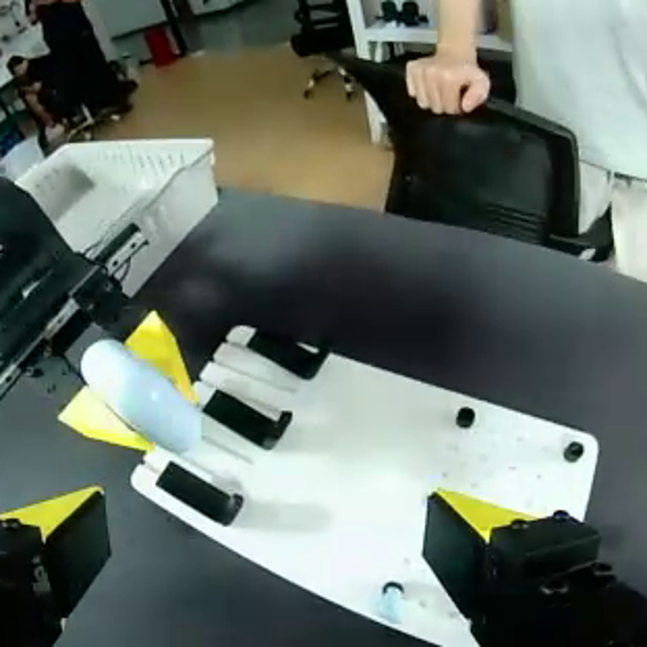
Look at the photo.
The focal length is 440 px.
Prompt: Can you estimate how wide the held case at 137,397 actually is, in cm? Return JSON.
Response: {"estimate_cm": 2.2}

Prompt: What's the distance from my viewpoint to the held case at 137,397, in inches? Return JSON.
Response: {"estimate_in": 5.9}

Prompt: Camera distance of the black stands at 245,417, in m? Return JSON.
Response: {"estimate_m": 0.288}

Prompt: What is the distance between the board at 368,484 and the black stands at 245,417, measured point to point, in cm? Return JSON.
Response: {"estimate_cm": 9.1}

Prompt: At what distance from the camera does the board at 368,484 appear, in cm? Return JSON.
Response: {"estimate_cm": 26.4}

